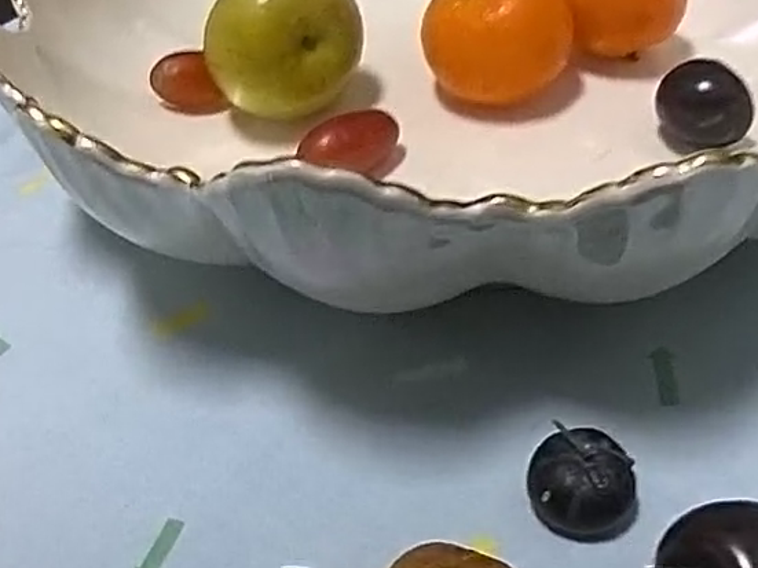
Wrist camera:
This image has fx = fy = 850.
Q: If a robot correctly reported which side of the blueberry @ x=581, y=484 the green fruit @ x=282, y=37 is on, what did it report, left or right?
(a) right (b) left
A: b
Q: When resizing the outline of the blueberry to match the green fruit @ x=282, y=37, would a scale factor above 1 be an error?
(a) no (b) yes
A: a
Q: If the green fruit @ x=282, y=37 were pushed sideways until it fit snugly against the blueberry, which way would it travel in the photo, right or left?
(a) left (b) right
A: b
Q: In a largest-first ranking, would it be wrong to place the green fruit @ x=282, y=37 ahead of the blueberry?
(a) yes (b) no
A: b
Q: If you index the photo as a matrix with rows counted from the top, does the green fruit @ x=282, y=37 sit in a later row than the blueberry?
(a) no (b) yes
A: a
